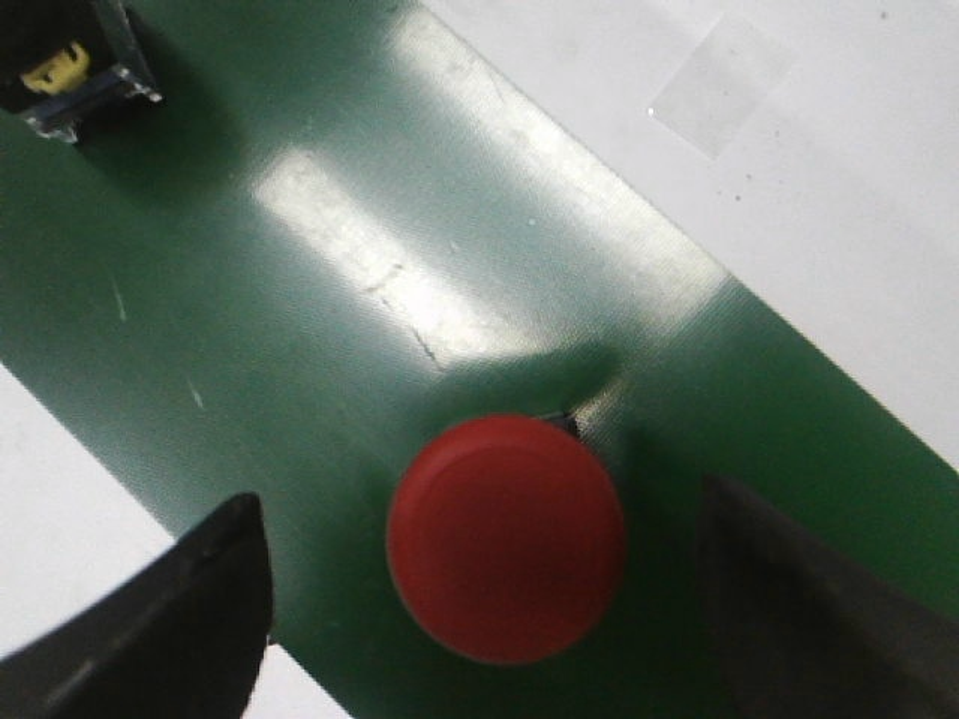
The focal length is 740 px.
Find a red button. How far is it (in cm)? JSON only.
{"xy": [507, 535], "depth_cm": 11.5}
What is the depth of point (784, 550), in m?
0.090
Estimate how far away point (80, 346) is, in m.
0.186
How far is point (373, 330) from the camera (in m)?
0.184
